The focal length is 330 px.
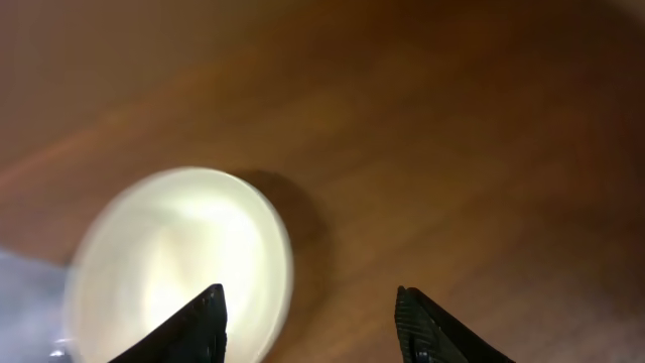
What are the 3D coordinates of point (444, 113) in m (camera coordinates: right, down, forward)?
(0.138, -0.073, 0.358)

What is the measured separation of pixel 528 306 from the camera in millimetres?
277

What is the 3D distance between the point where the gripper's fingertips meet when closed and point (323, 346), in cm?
22.5

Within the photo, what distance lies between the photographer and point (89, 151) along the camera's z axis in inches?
16.07

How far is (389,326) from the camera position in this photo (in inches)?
11.30

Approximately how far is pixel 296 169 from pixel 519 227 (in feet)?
0.738

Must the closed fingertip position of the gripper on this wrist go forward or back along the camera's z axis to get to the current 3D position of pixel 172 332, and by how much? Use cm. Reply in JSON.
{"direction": "back", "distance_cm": 3.1}

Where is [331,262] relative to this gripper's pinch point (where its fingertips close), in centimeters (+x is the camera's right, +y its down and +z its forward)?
(1.1, 4.5, 22.0)

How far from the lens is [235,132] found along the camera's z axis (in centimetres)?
38.7

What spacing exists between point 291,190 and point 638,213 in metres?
0.323

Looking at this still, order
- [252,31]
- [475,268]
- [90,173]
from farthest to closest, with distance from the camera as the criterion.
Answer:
[252,31], [90,173], [475,268]

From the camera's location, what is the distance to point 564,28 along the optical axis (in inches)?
14.83

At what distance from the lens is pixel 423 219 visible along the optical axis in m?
0.318

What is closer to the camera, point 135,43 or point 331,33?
point 135,43

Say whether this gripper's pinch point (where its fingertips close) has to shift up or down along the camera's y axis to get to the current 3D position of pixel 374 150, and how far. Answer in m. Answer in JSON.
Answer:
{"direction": "up", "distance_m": 0.067}

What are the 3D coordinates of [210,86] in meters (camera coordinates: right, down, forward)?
(-0.141, -0.121, 0.420)

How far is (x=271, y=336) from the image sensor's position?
0.975 ft

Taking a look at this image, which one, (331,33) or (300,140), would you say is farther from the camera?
(331,33)

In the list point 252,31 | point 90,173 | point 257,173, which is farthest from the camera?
point 252,31

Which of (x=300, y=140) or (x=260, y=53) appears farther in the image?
(x=260, y=53)

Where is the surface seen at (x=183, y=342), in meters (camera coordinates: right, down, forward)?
(-0.027, 0.032, 0.064)

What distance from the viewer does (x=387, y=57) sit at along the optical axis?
39.7cm

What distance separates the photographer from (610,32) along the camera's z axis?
36.6cm

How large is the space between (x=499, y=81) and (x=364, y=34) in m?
0.171

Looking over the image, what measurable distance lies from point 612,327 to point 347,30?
0.405m

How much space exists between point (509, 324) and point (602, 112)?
0.781 feet
